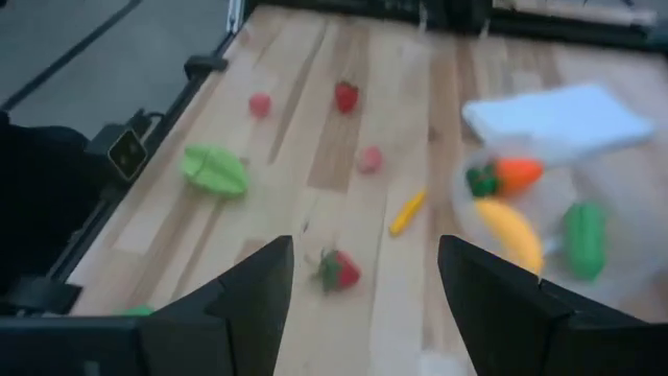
Which way would you flick the banana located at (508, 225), left or right from the camera's view, to widen its gap to the strawberry located at (347, 92)?
A. right
B. left
Answer: A
Is the pixel column number of the green pod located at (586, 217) higher than that of the image's centre column?
A. yes
B. no
Answer: A
After the strawberry located at (347, 92) and the carrot trade places, the carrot ends up on which side of where it started in the image, left or right?
A. right
B. left
Answer: B
Viewed upside down, would the strawberry located at (347, 92) look higher in the photo than the green pod?
A. yes
B. no
Answer: B
Nudging the green pod so it sits nearer the image's vertical centre line means moving it which way, left or right?
A. right
B. left
Answer: B
Compared with panning right, does panning the camera left carry less or more chance of the banana blocking the middle of the view?
A. more
B. less
Answer: B
